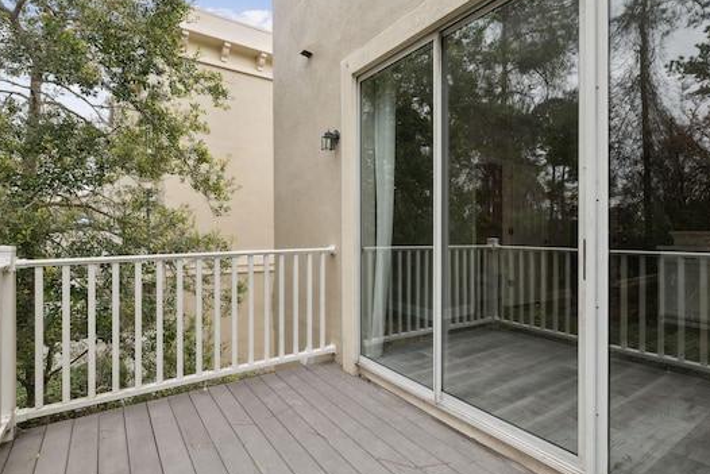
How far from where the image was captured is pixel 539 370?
2197 mm

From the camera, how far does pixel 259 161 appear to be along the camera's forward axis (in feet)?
25.2

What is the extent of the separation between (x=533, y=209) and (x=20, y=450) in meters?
2.99

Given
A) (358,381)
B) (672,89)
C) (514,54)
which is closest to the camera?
(672,89)

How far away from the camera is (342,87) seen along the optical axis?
10.6 ft

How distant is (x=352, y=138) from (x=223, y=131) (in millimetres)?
4830

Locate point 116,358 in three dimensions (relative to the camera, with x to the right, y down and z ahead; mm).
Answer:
(-1544, 785, 2458)

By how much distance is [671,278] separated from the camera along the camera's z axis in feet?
5.16

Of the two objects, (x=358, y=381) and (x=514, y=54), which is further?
(x=358, y=381)

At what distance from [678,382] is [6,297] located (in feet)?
10.9

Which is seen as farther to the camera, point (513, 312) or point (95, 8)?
point (95, 8)

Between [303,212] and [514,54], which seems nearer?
[514,54]

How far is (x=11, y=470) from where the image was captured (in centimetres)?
183

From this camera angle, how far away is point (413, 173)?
8.87ft

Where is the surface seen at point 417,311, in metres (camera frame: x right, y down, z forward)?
(0.43, 0.51, 2.69)

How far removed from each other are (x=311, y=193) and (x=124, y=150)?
72.7 inches

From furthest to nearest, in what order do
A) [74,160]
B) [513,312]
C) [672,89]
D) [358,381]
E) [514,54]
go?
[74,160] > [358,381] > [513,312] > [514,54] > [672,89]

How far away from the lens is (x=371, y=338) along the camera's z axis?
121 inches

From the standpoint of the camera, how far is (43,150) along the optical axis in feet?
11.3

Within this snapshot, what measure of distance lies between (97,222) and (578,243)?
4.25 m

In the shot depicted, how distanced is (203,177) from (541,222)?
3.63 m

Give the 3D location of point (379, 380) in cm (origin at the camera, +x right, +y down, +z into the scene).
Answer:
(18, 107, 293)

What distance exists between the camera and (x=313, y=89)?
12.2 ft
